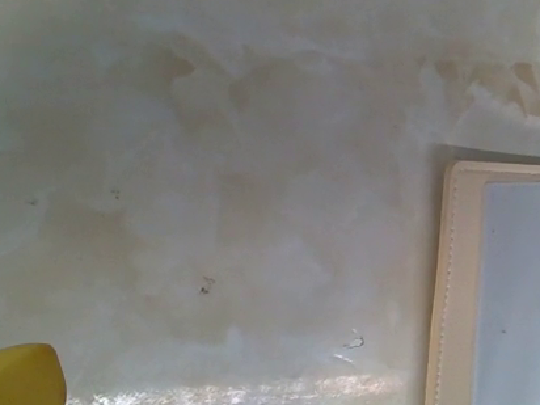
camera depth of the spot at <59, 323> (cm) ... 15.0
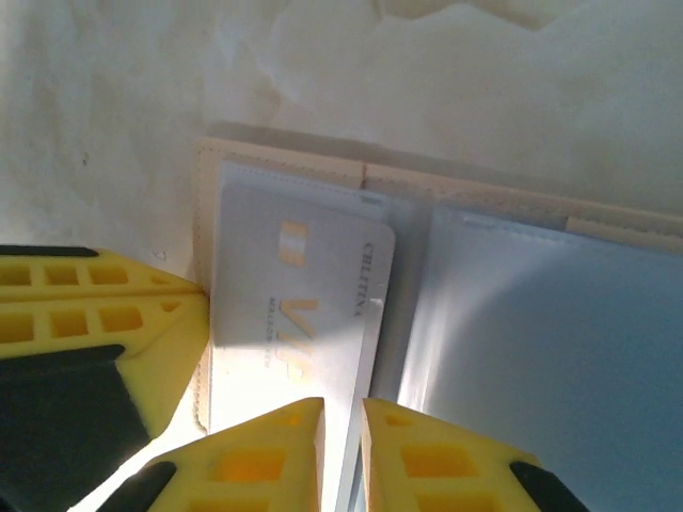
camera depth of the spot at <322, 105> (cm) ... 10.7
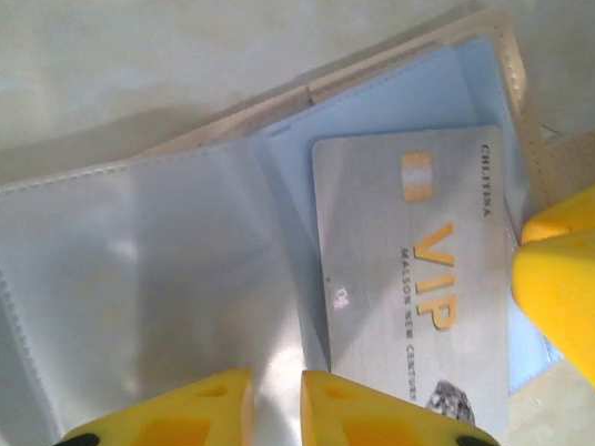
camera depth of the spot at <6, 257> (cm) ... 7.7
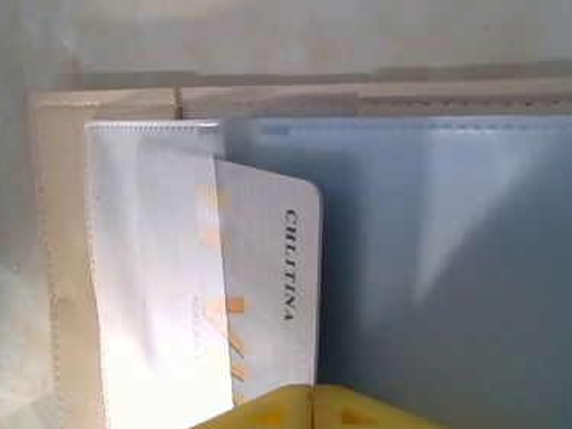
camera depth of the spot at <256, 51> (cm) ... 11.1
